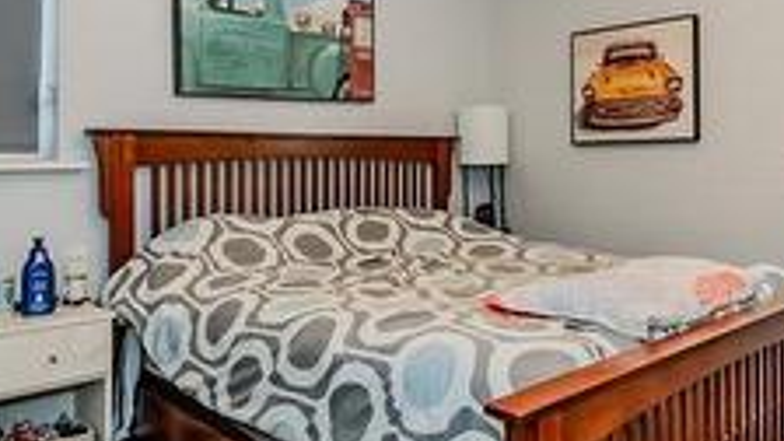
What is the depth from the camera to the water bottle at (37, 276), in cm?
249.8
